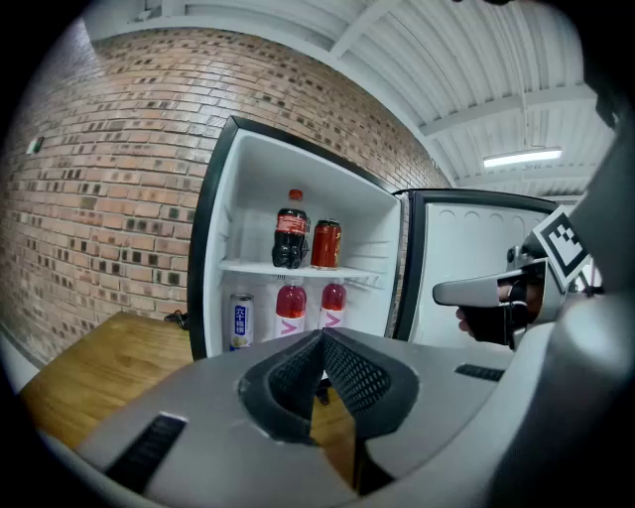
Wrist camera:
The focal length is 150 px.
> How do point (200, 304) and the dark cola bottle near (290, 234) compare, which is closer to the camera?
Point (200, 304).
> How far does the red can near (325, 244) lie from the point of view of this shot? A rough figure will do.
33cm.
> depth check: point (228, 325) vs point (371, 247), which is farther
Point (371, 247).
> Tell me if the pale can near (242, 321) is farther away than point (356, 229).
Nope.
